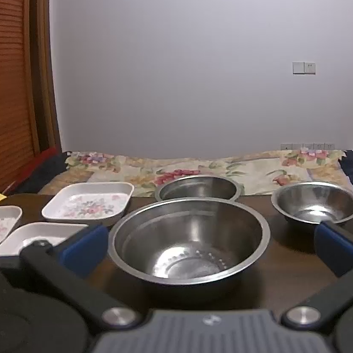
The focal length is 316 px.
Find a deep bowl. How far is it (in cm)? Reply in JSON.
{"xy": [196, 189], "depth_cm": 51.4}
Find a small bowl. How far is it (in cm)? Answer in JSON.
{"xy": [316, 205], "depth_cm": 46.4}
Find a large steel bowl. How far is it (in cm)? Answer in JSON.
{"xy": [188, 241], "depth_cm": 38.8}
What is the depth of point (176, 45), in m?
2.170
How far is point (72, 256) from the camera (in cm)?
9.5
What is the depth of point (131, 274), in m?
0.264
